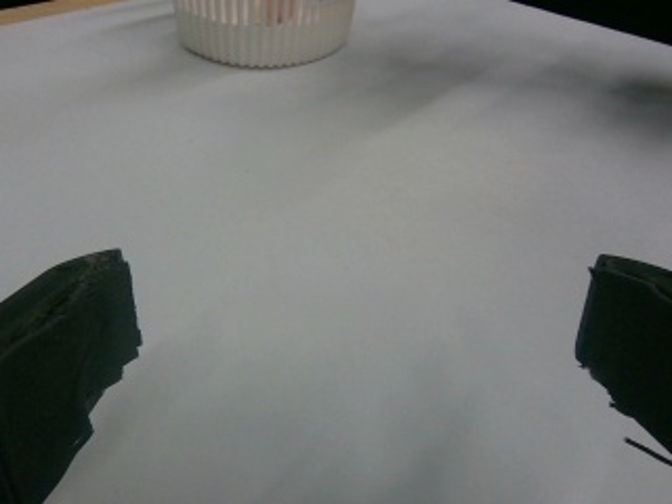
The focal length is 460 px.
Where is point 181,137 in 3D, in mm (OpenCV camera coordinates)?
(-90, -67, 261)

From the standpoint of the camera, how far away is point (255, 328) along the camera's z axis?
0.17 meters

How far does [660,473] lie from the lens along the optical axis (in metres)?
0.16

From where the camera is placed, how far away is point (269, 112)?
29.4cm

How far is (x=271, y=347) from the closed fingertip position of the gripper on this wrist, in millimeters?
67

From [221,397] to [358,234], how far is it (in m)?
0.10

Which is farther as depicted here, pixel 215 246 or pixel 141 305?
pixel 215 246

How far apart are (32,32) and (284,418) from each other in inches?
14.54

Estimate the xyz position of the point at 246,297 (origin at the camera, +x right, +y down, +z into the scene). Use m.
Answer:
(-0.037, 0.018, 0.184)

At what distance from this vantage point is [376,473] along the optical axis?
5.59 inches

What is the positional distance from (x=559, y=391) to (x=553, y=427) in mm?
16

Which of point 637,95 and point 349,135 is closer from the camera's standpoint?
point 349,135

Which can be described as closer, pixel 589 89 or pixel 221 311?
pixel 221 311

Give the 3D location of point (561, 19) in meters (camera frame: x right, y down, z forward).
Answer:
(0.250, -0.258, 0.518)

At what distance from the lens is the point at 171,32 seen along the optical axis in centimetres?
37.0

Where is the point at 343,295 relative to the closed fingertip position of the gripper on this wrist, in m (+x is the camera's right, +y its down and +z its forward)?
(0.000, 0.010, 0.078)

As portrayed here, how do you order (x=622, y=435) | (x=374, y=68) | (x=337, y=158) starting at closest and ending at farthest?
(x=622, y=435) < (x=337, y=158) < (x=374, y=68)

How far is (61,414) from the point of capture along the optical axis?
0.210 feet

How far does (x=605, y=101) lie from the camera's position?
1.218 ft

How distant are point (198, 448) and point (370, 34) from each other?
388mm

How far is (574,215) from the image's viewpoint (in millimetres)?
254

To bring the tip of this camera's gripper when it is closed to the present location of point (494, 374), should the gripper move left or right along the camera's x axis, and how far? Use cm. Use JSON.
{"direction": "right", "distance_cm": 5.6}

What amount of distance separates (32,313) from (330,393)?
112 millimetres

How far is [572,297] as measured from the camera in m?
0.21

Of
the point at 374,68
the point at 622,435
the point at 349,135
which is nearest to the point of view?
the point at 622,435

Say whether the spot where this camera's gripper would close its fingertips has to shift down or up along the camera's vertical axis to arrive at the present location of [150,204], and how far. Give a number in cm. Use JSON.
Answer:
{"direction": "up", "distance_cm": 3.0}
